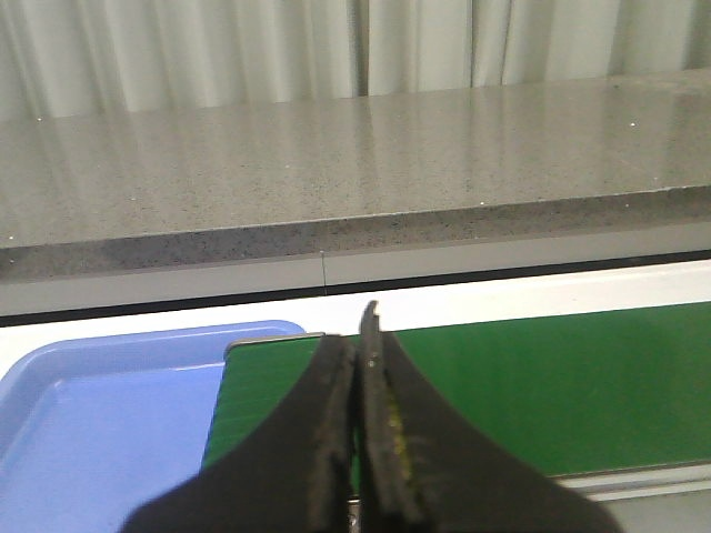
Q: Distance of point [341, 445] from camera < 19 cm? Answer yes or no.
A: yes
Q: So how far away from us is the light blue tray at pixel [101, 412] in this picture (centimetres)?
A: 47 cm
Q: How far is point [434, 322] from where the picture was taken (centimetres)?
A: 56 cm
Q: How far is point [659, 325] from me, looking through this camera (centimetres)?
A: 42 cm
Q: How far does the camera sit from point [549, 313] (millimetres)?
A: 562 mm
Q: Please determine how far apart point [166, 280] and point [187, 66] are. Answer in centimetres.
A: 63 cm
